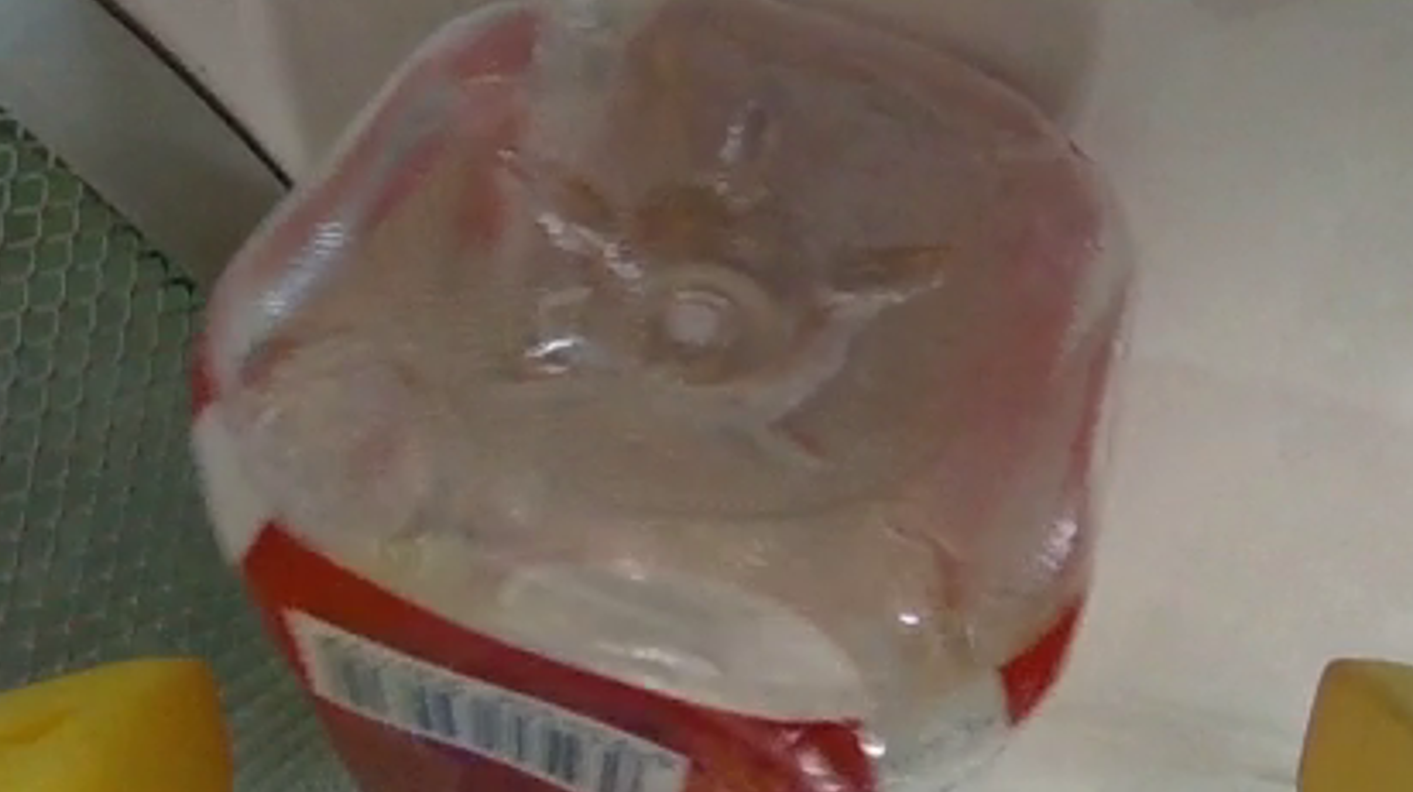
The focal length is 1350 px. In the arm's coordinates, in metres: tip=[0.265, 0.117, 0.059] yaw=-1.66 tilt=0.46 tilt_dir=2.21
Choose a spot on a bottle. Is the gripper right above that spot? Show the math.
Bottle: at (653, 396)
Where the gripper would land: (767, 732)
Error right in the image ~ -0.010 m
Error up in the image ~ 0.024 m
Image right, in the arm's axes = (cos(yaw), sin(yaw)) = (cos(-1.66), sin(-1.66)) = (-0.089, -0.996)
Image up, in the arm's axes = (-sin(yaw), cos(yaw)) = (0.996, -0.089)
Move = error right * image right + error up * image up = -0.010 * (-0.089, -0.996) + 0.024 * (0.996, -0.089) = (0.025, 0.008) m
Target = tip + move = (0.265, 0.117) + (0.025, 0.008) = (0.290, 0.125) m
Length of the move = sqrt(0.025**2 + 0.008**2) = 0.026 m
Lined up (within 0.02 m)? 0.026 >= 0.02, so no
